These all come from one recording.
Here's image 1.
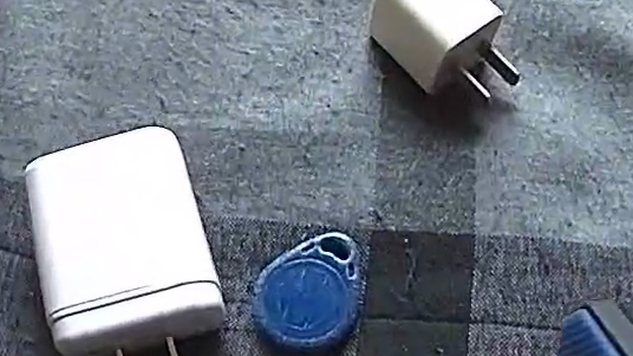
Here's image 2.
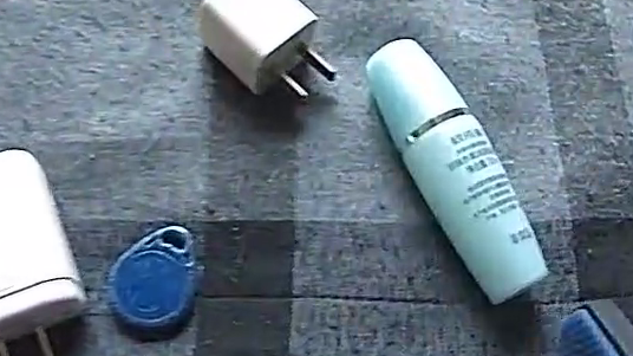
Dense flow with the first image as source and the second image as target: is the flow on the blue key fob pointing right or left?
left
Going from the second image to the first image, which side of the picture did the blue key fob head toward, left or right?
right
